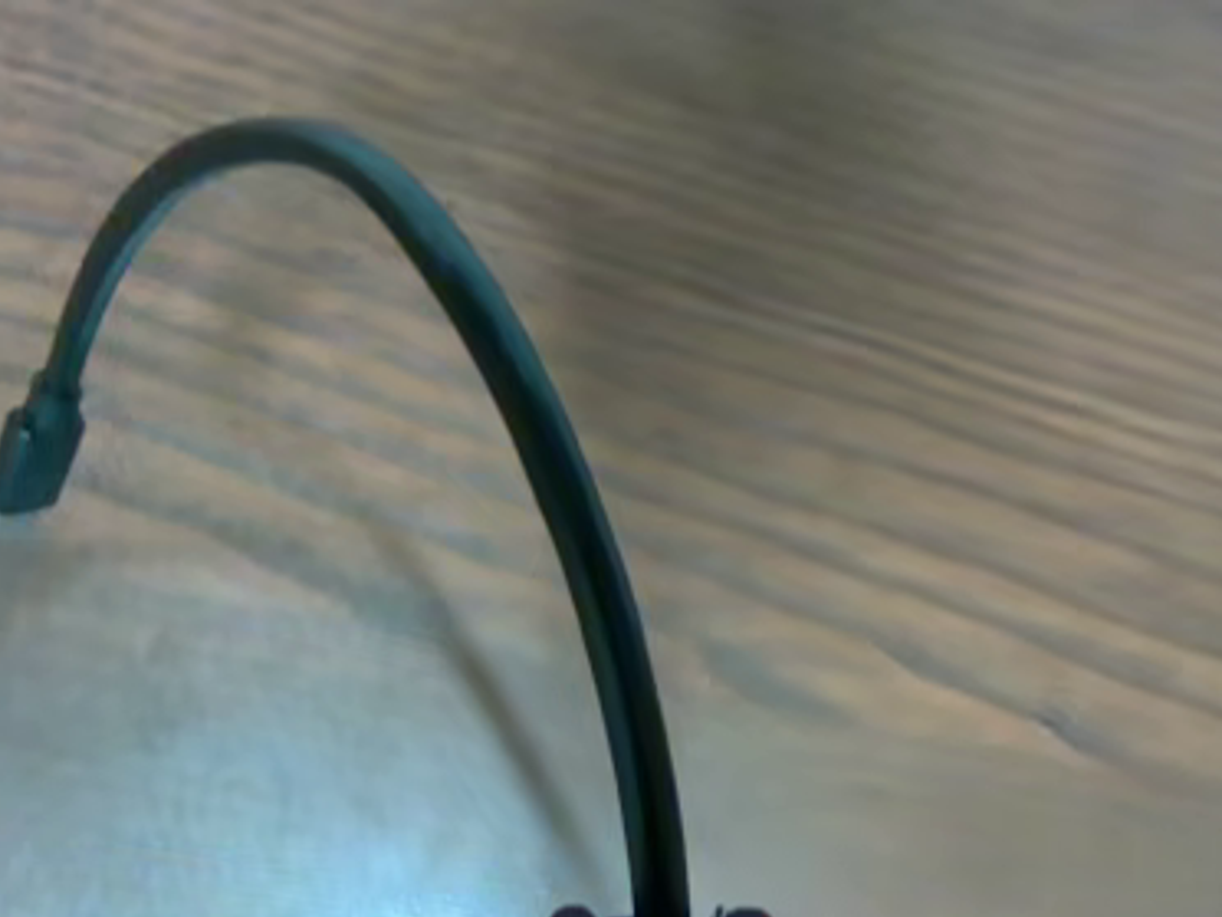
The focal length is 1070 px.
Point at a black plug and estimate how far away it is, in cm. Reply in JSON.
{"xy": [41, 432], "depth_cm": 22.3}
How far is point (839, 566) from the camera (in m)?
0.254
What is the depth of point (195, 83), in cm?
22.8
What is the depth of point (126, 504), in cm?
22.7
